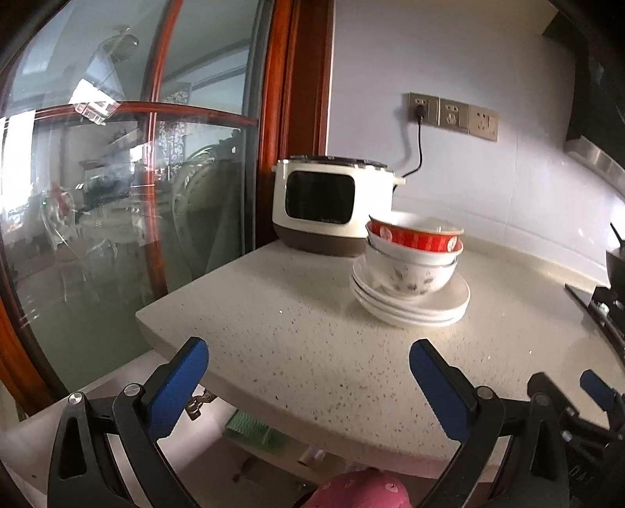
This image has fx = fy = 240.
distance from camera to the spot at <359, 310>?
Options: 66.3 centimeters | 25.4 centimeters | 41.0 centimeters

25.4 centimeters

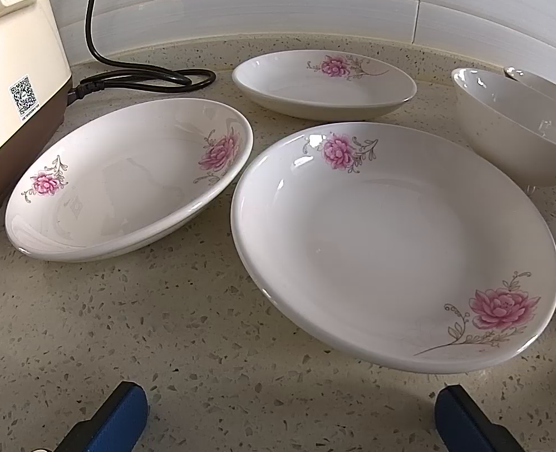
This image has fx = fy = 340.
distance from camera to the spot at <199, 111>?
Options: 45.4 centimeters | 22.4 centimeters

22.4 centimeters

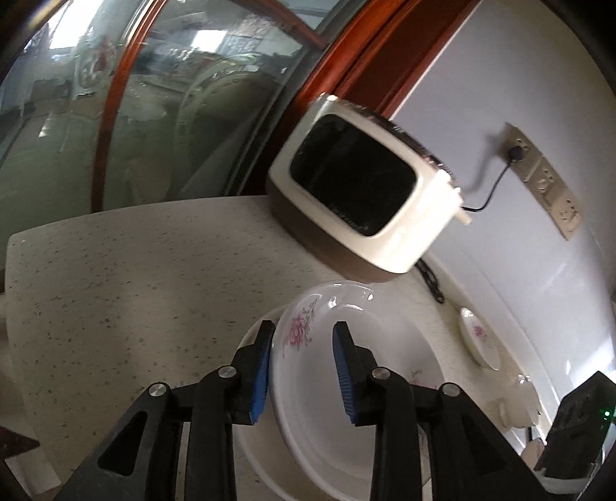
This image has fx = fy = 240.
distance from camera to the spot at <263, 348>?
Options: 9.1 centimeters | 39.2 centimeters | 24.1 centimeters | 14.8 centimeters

9.1 centimeters

